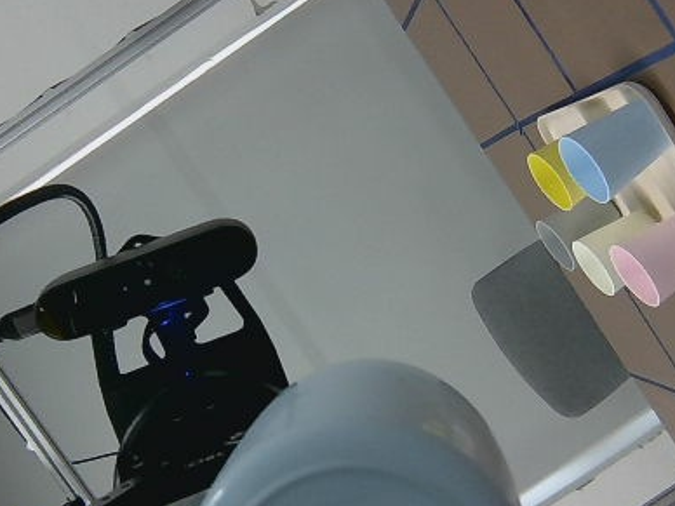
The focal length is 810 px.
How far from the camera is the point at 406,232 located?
8.385ft

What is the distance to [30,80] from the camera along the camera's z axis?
8.142 feet

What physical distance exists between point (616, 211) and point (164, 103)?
1.766m

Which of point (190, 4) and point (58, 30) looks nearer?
point (190, 4)

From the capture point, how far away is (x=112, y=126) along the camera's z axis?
2485 mm

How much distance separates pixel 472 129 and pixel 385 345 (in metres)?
1.296

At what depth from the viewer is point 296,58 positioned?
8.237 feet

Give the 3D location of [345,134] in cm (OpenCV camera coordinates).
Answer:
(2.3, -36.5, 253.0)

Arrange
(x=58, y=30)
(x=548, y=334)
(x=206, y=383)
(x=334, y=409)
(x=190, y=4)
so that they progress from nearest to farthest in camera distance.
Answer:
(x=334, y=409) → (x=206, y=383) → (x=190, y=4) → (x=548, y=334) → (x=58, y=30)

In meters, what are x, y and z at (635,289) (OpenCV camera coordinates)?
(0.319, 0.040, 0.880)

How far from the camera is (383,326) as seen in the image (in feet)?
8.415

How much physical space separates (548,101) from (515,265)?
3.429 feet

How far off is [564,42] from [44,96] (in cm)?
85.5

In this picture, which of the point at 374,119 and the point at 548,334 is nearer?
the point at 548,334

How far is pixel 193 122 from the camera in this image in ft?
8.217

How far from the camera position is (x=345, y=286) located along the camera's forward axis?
2554 millimetres

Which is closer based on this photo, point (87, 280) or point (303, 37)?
point (87, 280)

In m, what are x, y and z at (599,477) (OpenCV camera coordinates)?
(0.809, 0.695, 2.507)

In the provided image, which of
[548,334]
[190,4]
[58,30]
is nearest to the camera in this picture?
[190,4]

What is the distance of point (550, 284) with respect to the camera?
195.0cm

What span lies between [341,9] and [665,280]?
6.140 feet

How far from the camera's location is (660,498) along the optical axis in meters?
1.398

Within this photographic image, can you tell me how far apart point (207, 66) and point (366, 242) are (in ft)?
2.380
